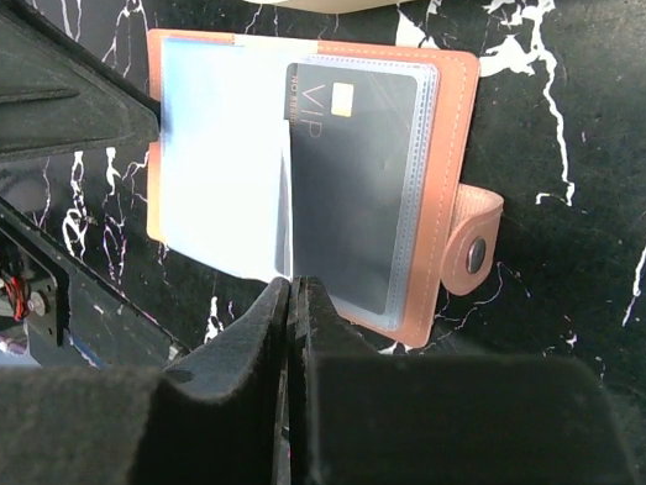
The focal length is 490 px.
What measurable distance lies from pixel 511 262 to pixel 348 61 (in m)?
0.087

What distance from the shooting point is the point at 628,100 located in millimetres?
129

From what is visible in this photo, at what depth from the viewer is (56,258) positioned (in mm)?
351

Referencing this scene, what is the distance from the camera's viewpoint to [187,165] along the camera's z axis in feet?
0.725

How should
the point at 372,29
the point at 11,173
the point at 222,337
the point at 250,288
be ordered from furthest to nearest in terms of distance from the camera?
1. the point at 11,173
2. the point at 250,288
3. the point at 372,29
4. the point at 222,337

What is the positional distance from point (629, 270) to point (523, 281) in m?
0.030

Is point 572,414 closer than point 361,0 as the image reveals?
Yes

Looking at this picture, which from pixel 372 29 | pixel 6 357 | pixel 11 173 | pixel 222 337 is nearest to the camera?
pixel 222 337

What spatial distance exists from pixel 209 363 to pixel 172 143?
0.168 metres

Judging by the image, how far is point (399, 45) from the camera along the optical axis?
0.160 m

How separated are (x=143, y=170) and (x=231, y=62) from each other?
9.4 centimetres

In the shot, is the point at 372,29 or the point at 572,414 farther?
the point at 372,29

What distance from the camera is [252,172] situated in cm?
19.7

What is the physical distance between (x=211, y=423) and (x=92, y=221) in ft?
0.953

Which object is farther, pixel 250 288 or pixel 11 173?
pixel 11 173

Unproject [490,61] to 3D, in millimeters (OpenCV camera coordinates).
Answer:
(51, -55, 146)

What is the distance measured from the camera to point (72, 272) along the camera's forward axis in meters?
0.343

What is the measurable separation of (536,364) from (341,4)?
0.447 ft

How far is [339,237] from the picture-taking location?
18.0 cm

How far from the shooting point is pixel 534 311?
0.158 m

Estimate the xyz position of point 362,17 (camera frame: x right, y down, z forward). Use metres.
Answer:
(0.014, -0.077, 0.165)

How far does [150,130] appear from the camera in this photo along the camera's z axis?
21.1cm

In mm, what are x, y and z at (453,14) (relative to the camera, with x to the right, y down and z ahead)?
(40, -71, 148)
